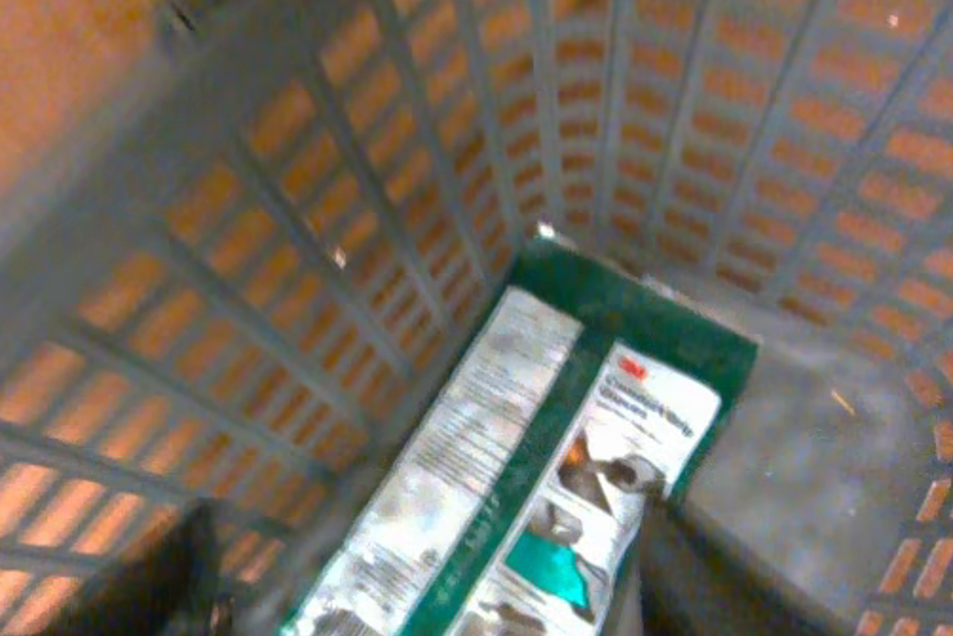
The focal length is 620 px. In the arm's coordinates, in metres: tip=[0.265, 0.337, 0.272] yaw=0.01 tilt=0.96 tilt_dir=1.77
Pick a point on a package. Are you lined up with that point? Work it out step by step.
Package: pixel (570, 424)
Going straight down, the gripper lands at: (530, 600)
Gap right in the picture ≈ 0.028 m
Gap up in the picture ≈ 0.086 m
Picture right, in the arm's axes = (cos(yaw), sin(yaw)) = (cos(0.01), sin(0.01)) = (1.000, 0.010)
Picture up, in the arm's axes = (-sin(yaw), cos(yaw)) = (-0.010, 1.000)
Move = gap right × picture right + gap up × picture up = 0.028 × (1.000, 0.010) + 0.086 × (-0.010, 1.000) = (0.027, 0.086) m
New position = tip + move = (0.265, 0.337) + (0.027, 0.086) = (0.292, 0.423) m
Distance to move = √(0.027² + 0.086²) = 0.090 m
Lined up (within 0.02 m)? 0.090 ≥ 0.02, so no
